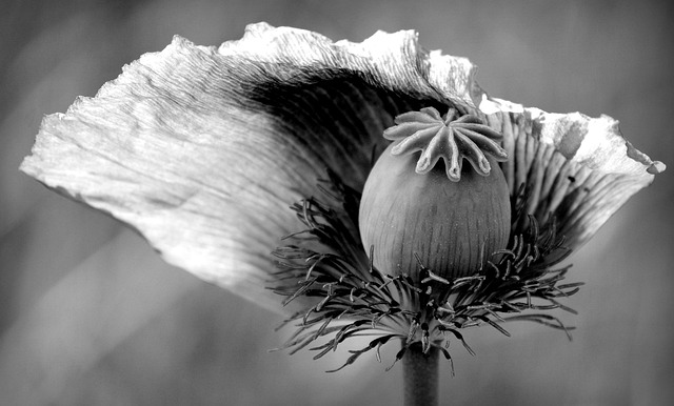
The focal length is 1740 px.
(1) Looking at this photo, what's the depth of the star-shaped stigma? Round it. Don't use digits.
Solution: twenty-three centimetres
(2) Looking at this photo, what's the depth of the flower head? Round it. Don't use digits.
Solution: twenty-five centimetres
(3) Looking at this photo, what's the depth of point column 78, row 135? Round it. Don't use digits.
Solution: twenty-three centimetres
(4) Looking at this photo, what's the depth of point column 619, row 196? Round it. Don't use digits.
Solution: twenty-four centimetres
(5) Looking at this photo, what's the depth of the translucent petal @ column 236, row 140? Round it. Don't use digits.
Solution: twenty-five centimetres
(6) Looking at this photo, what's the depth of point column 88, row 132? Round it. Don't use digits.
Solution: twenty-three centimetres
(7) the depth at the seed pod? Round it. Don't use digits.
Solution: twenty-three centimetres
